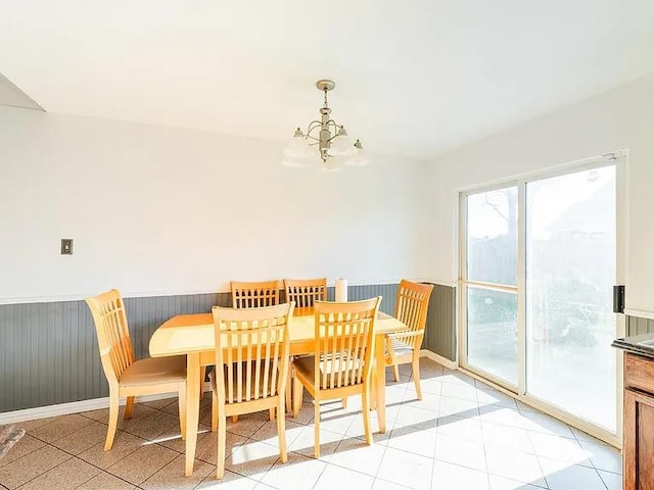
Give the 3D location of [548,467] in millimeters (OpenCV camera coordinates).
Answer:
(1324, 1331, 2076)

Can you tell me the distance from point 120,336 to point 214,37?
2.06m

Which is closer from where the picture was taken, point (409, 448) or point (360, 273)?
point (409, 448)

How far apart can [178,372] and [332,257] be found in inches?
73.0

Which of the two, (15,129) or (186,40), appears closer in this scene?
(186,40)

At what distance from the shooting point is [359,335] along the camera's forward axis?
7.34 feet

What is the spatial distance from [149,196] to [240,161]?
2.83 ft

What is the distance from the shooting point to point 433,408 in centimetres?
281

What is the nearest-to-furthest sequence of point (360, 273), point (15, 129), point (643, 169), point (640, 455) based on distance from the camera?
1. point (640, 455)
2. point (643, 169)
3. point (15, 129)
4. point (360, 273)

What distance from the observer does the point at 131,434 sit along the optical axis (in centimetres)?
244

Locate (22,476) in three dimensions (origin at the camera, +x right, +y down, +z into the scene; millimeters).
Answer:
(-1760, 1340, 2008)

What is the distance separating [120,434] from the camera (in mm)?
2430

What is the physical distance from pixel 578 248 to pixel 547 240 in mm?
264

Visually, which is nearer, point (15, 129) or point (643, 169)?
point (643, 169)

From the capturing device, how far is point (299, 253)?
353cm

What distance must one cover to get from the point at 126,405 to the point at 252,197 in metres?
2.02

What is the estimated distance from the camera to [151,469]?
81.2 inches

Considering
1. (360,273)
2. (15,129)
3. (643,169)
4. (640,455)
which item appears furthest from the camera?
(360,273)

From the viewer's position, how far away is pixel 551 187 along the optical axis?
2799 mm

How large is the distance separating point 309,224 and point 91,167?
1942 mm

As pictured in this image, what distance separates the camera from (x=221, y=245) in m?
3.24

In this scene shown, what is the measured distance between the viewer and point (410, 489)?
1.89m

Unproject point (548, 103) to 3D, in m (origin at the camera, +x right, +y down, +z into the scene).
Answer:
(1.62, -1.03, 2.53)
